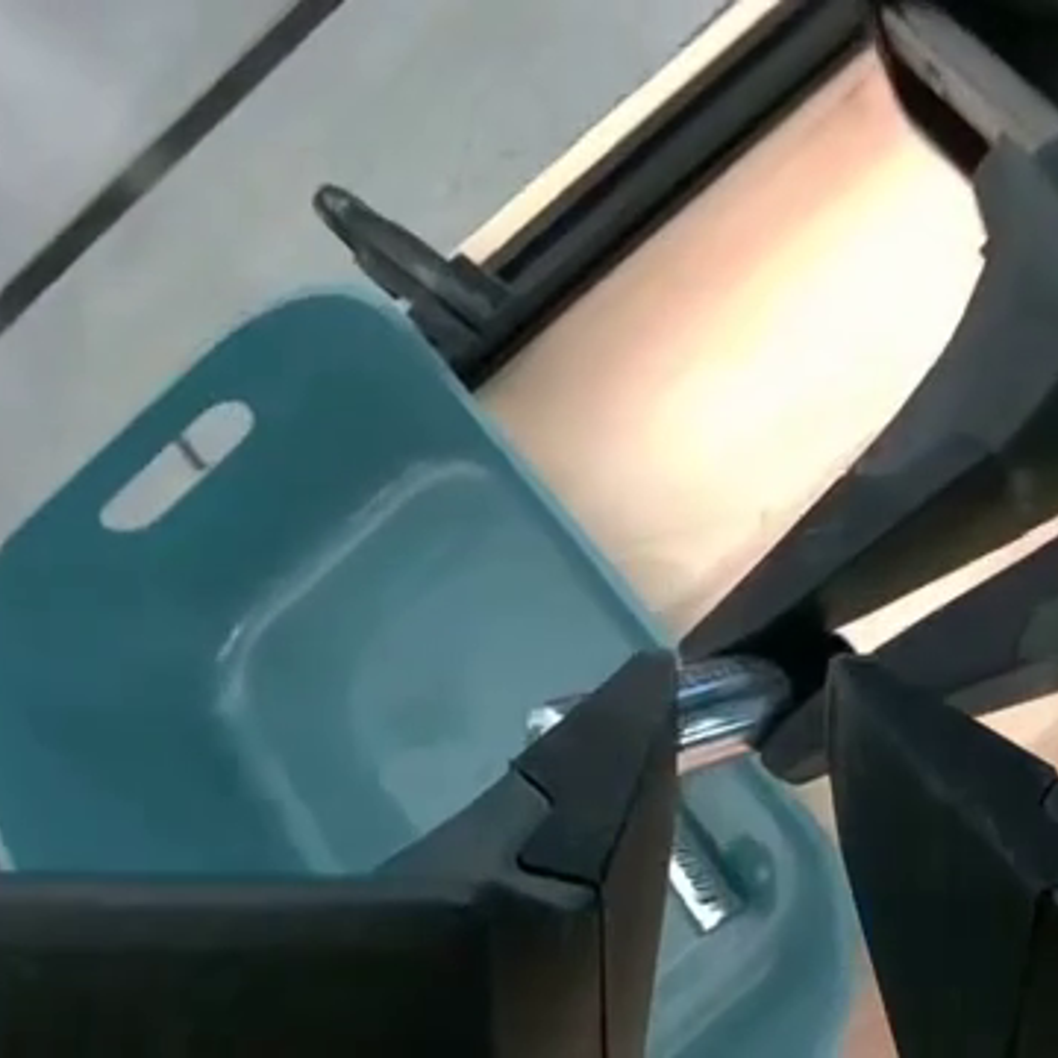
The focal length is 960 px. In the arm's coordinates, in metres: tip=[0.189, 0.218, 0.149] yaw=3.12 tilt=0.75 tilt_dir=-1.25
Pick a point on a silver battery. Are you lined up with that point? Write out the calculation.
Silver battery: pixel (715, 700)
Spot straight below the gripper: (786, 725)
Offset right in the image ≈ -0.008 m
Offset up in the image ≈ 0.003 m
Image right, in the arm's axes = (cos(yaw), sin(yaw)) = (cos(3.12), sin(3.12)) = (-1.000, 0.022)
Image up, in the arm's axes = (-sin(yaw), cos(yaw)) = (-0.022, -1.000)
Move = offset right × image right + offset up × image up = -0.008 × (-1.000, 0.022) + 0.003 × (-0.022, -1.000) = (0.008, -0.003) m
Goal = tip + move = (0.189, 0.218) + (0.008, -0.003) = (0.197, 0.215) m
Length of the move = √(0.008² + (-0.003)²) = 0.009 m
Lined up (within 0.02 m)? 0.009 < 0.02, so yes
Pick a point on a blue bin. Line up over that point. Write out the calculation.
Blue bin: pixel (310, 636)
Spot straight below the gripper: (786, 725)
Offset right in the image ≈ -0.166 m
Offset up in the image ≈ 0.051 m
Image right, in the arm's axes = (cos(yaw), sin(yaw)) = (cos(3.12), sin(3.12)) = (-1.000, 0.022)
Image up, in the arm's axes = (-sin(yaw), cos(yaw)) = (-0.022, -1.000)
Move = offset right × image right + offset up × image up = -0.166 × (-1.000, 0.022) + 0.051 × (-0.022, -1.000) = (0.165, -0.055) m
Goal = tip + move = (0.189, 0.218) + (0.165, -0.055) = (0.354, 0.163) m
Length of the move = √(0.165² + (-0.055)²) = 0.174 m
Lined up before the move (within 0.02 m)? 0.174 ≥ 0.02, so no
